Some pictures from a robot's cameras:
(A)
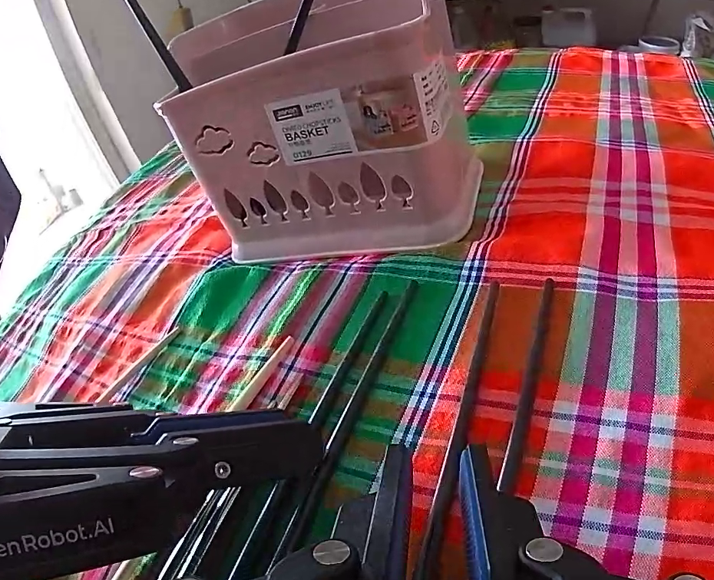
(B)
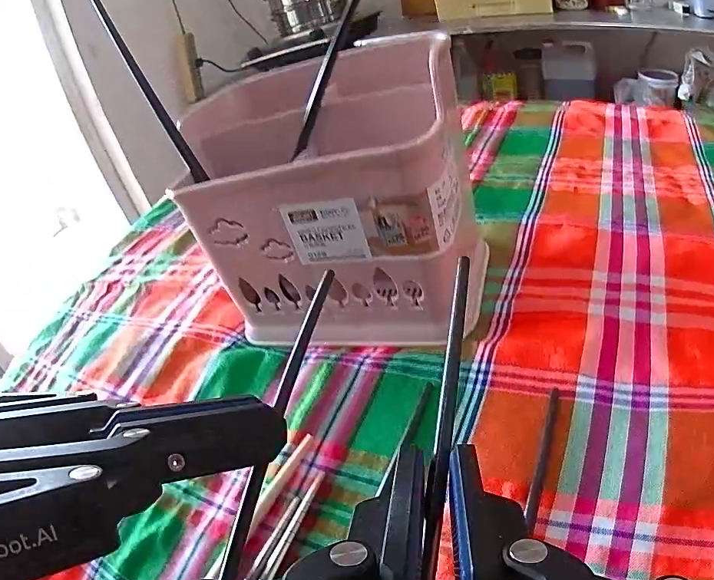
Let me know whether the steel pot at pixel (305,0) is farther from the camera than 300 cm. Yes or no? no
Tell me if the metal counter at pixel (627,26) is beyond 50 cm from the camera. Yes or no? yes
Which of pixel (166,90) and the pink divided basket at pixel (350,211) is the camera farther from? The more distant is pixel (166,90).
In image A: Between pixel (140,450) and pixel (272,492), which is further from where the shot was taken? Pixel (272,492), by depth.
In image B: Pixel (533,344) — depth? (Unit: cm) Close to 21.6 cm.
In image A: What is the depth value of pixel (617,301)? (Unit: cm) Roughly 16.4 cm.
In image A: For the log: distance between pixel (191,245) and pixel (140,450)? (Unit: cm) About 22.1 cm, straight-line.
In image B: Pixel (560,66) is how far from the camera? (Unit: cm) Estimated at 117.7 cm.
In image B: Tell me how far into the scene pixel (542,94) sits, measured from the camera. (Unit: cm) I'd estimate 128.1 cm.
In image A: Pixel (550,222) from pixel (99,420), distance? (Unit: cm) I'd say 21.0 cm.
